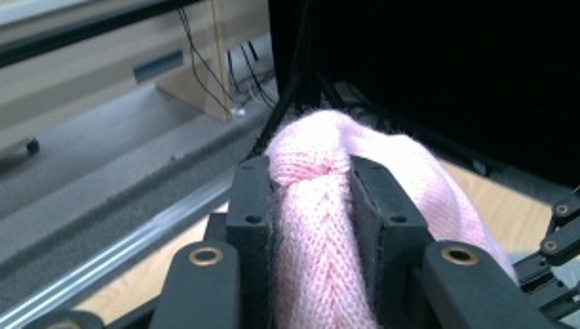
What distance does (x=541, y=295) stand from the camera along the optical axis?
21.4 centimetres

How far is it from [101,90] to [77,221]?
46.4 centimetres

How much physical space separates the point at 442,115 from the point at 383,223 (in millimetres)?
1601

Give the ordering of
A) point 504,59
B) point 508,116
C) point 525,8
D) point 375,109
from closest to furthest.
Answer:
point 525,8, point 504,59, point 508,116, point 375,109

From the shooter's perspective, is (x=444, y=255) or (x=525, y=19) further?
(x=525, y=19)

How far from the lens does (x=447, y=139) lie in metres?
1.601

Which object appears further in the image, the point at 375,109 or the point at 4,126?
the point at 375,109

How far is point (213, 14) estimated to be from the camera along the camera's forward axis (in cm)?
158.9

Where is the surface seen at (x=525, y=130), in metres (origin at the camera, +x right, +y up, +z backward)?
(0.759, 0.110, -1.371)

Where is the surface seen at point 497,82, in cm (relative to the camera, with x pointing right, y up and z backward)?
(66.0, 26.1, -135.4)

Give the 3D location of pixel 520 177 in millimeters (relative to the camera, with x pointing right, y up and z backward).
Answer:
(797, -47, -1474)

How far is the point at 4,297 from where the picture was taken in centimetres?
115.5

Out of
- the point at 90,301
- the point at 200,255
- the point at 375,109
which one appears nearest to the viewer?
the point at 200,255

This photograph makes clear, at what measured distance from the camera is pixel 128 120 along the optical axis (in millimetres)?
1886

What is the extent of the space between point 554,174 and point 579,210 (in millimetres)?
1338

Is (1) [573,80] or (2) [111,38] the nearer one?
(1) [573,80]

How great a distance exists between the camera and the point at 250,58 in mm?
2287

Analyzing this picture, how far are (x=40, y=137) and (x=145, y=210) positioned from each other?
0.764 metres

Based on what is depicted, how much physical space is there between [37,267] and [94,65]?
673mm

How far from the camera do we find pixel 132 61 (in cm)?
142.0

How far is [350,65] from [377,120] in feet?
0.881

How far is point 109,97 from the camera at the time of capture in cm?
141.3

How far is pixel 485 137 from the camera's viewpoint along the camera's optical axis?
4.891 feet
